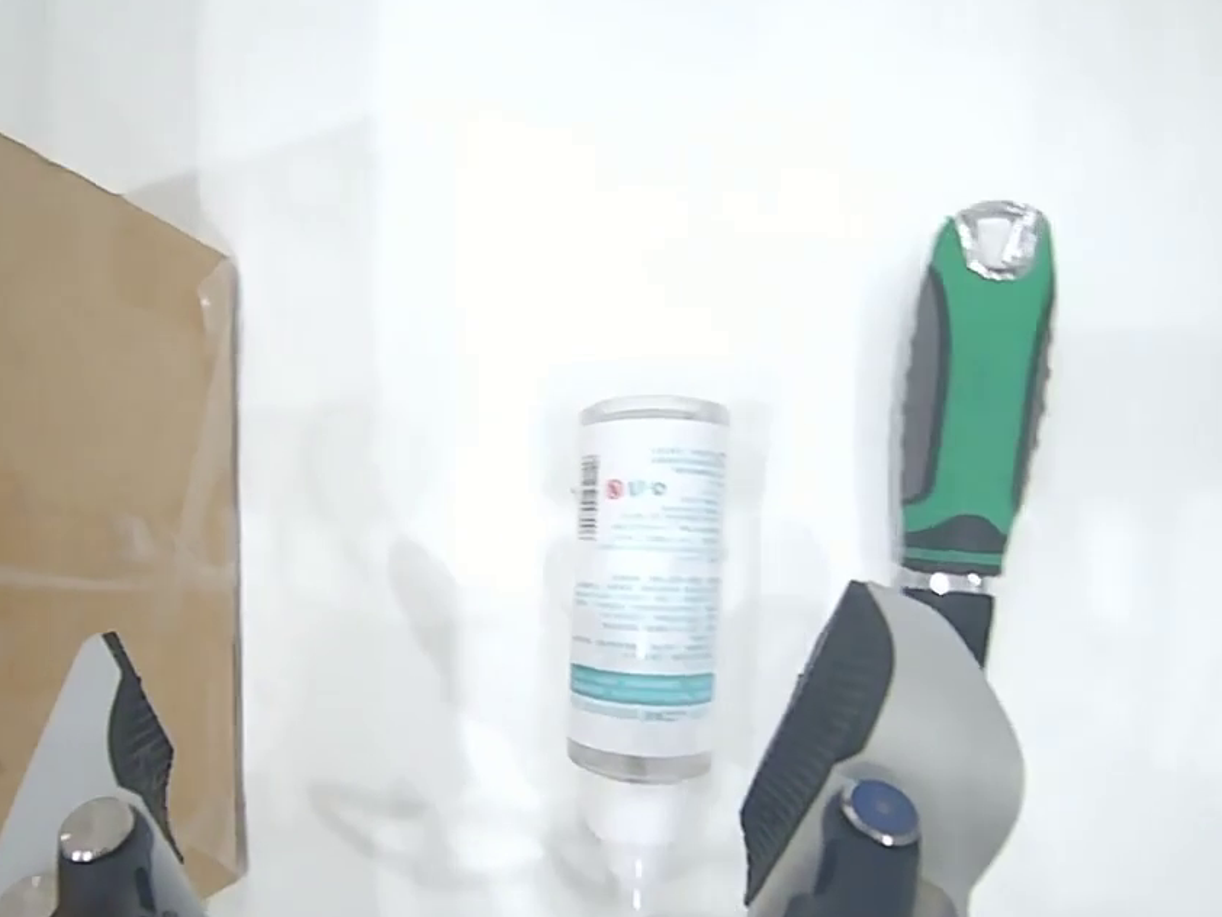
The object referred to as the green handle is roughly 8.7 centimeters long.
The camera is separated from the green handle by 15.1 centimeters.
